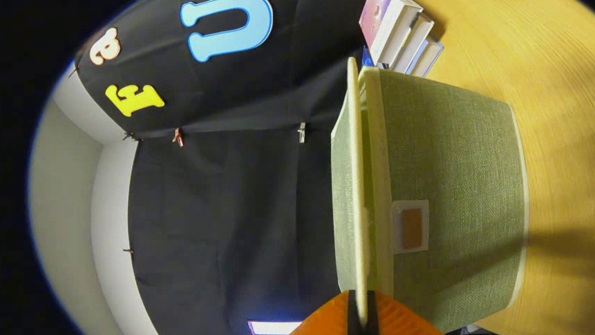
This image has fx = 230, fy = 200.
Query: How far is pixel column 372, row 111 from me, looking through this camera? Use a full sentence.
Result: The range from the camera to pixel column 372, row 111 is 14.0 cm.
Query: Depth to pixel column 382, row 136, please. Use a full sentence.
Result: In this image, the depth of pixel column 382, row 136 is roughly 13.6 cm.
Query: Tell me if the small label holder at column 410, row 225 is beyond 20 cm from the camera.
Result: no
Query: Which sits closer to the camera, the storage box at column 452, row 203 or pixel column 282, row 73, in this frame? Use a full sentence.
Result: The nearer to the camera, of the storage box at column 452, row 203 and pixel column 282, row 73, is the storage box at column 452, row 203.
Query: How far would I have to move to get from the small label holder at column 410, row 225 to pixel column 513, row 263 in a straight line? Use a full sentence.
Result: The actual distance between the small label holder at column 410, row 225 and pixel column 513, row 263 is close to 13.7 cm.
